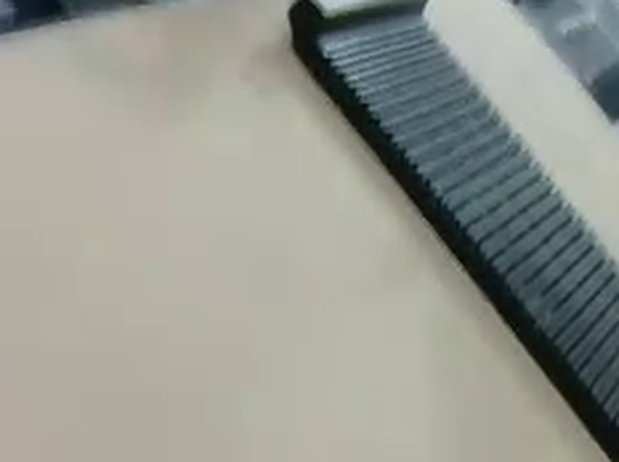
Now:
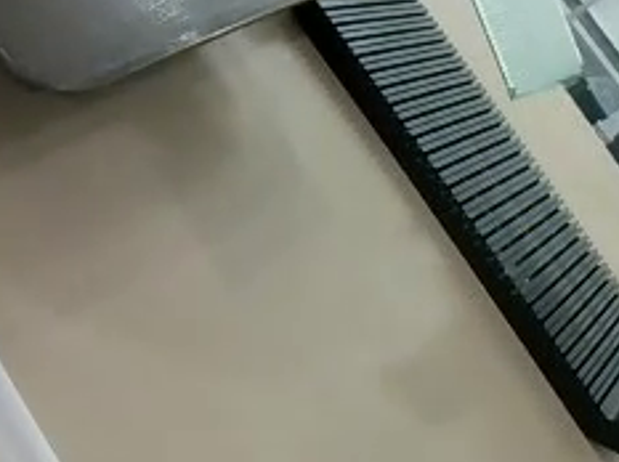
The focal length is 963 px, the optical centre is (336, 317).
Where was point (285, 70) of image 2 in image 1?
[292, 124]
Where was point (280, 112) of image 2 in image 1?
[288, 170]
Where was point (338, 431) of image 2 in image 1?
out of view
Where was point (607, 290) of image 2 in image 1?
out of view
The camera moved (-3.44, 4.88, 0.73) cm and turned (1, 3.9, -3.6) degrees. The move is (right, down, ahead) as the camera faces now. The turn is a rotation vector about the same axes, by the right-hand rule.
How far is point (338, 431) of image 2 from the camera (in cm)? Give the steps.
In image 1: out of view, so can't triangulate
Depth ≈ 54.8 cm
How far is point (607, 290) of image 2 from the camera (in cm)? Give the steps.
In image 1: out of view, so can't triangulate
Depth ≈ 83.7 cm
